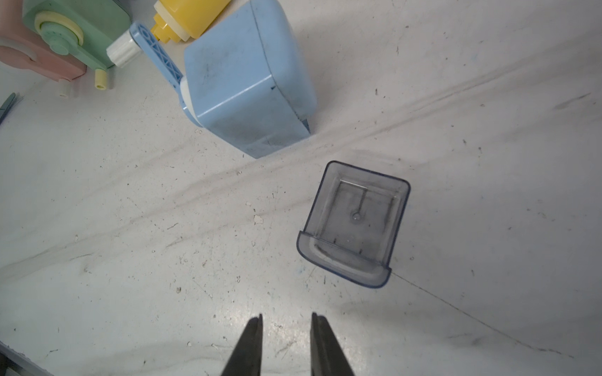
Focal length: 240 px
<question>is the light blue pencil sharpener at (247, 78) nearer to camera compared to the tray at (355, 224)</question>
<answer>Yes.</answer>
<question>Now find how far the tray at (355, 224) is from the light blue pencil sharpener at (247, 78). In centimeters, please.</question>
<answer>I get 11.2 cm.</answer>
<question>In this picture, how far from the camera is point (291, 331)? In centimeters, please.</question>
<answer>Roughly 17.1 cm from the viewpoint.</answer>
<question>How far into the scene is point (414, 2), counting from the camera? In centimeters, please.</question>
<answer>It's 18.5 cm away.</answer>
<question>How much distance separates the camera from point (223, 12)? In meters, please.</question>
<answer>Estimated at 0.241 m.</answer>
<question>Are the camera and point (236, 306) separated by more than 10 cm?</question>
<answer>Yes.</answer>
